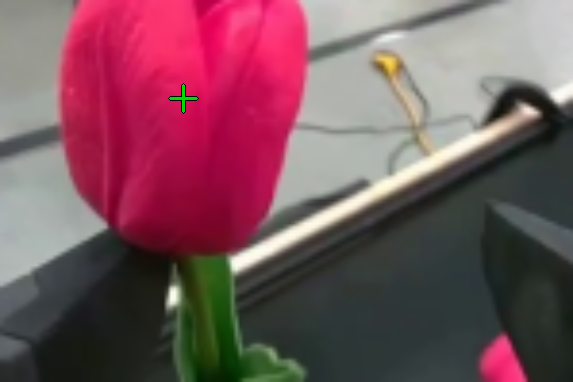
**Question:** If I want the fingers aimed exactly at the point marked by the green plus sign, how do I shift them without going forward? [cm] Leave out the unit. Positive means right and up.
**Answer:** [-2.3, +3.4]

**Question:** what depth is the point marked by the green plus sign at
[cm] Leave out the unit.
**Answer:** 7.5

